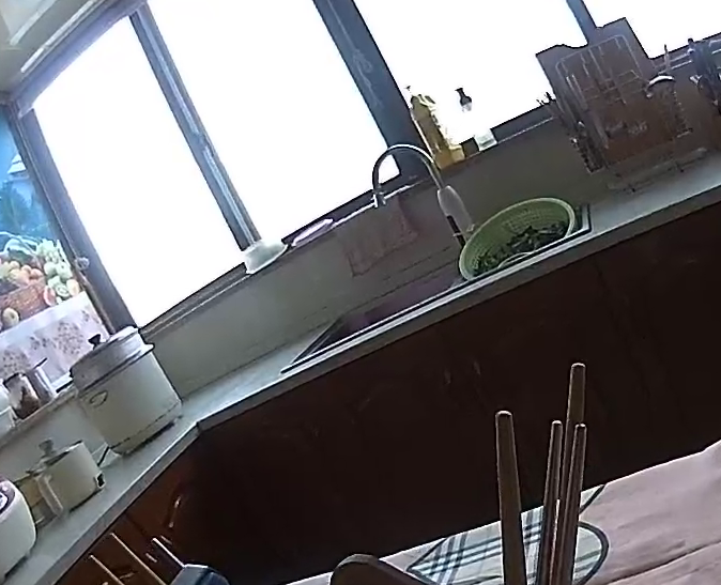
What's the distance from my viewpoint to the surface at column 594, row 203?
5.3 ft.
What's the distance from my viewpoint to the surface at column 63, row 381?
7.2 ft.
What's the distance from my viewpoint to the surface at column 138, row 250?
8.2 ft.
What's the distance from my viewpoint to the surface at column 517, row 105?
6.3 ft.
